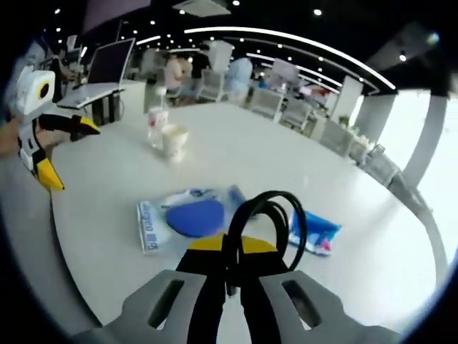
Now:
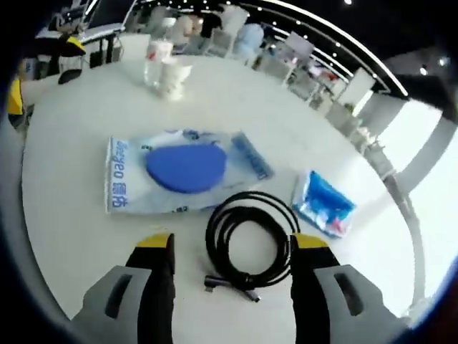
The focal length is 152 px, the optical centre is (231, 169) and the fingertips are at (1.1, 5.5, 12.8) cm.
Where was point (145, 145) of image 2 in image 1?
[163, 205]
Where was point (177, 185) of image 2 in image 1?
[190, 233]
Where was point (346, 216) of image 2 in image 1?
[333, 236]
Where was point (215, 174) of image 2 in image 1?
[217, 222]
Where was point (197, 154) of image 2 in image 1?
[202, 208]
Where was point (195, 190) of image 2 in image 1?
[204, 235]
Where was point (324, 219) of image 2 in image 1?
[312, 242]
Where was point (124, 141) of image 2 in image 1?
[147, 203]
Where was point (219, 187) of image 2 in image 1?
[221, 231]
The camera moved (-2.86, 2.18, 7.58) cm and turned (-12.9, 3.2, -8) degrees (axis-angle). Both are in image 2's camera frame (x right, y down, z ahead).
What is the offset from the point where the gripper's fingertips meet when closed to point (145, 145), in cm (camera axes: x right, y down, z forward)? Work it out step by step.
Same point in image 1: (163, 205)
Lens distortion: too large to triangulate
Estimated depth ≈ 17.9 cm
Right of the camera ≈ -11.5 cm
Down from the camera ≈ -3.2 cm
Offset = (right, down, depth) - fingertips = (-11.5, -3.2, 17.9) - (1.1, 5.5, 12.8) = (-12.6, -8.7, 5.1) cm
Would closing now pinch that exact spot? no
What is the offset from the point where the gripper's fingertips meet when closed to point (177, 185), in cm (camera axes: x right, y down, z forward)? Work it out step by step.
Same point in image 1: (190, 233)
Lens distortion: small
With the camera's turn undone = (190, 233) rotated by (12.9, -3.2, 8) degrees = (178, 190)
Shift in y = 190 - 185 = 5 px, too small to triangulate
Estimated depth ≈ 16.0 cm
Right of the camera ≈ -6.0 cm
Down from the camera ≈ 1.8 cm
Offset = (right, down, depth) - fingertips = (-6.0, 1.8, 16.0) - (1.1, 5.5, 12.8) = (-7.1, -3.7, 3.2) cm
Would closing now pinch that exact spot? no
